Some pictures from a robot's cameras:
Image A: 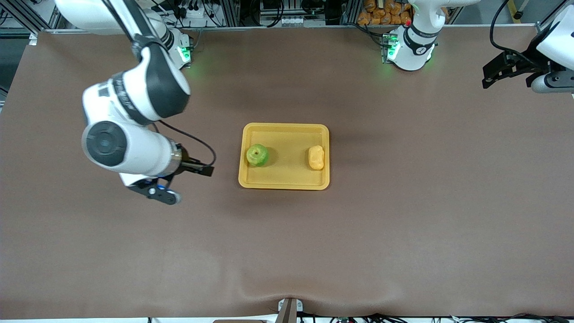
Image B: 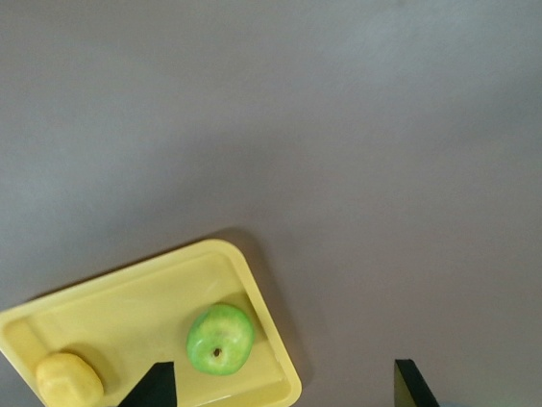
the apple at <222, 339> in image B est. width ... 7 cm
